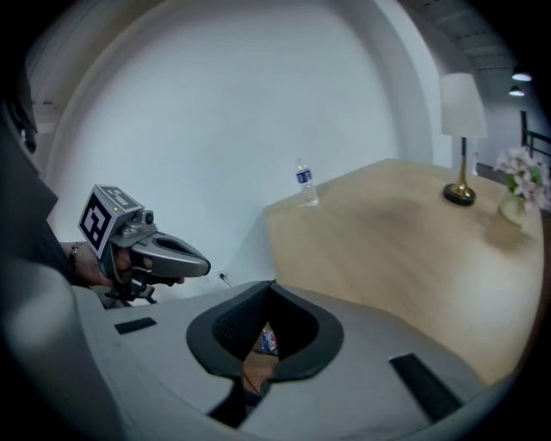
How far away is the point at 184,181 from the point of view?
680 mm

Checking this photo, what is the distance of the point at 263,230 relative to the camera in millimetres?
869

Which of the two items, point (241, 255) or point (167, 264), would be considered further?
point (241, 255)

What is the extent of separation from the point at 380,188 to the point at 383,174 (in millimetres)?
197

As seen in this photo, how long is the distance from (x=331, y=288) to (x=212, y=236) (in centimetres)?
81.6

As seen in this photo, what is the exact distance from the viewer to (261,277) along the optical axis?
1.048m

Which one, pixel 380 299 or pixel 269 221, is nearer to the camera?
pixel 380 299

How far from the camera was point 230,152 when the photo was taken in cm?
65.8

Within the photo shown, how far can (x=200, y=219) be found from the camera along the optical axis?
2.571 feet

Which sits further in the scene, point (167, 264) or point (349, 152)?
point (349, 152)

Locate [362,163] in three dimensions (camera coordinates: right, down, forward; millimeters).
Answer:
(630, -389, 756)

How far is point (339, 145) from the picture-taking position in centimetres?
69.6

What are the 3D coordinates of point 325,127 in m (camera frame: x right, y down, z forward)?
(0.318, -0.545, 0.649)

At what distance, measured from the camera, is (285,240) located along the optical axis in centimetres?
43.2

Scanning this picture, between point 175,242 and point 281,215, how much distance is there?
1.554 feet

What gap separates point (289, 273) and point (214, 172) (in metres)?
0.671

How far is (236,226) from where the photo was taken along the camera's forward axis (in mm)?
834
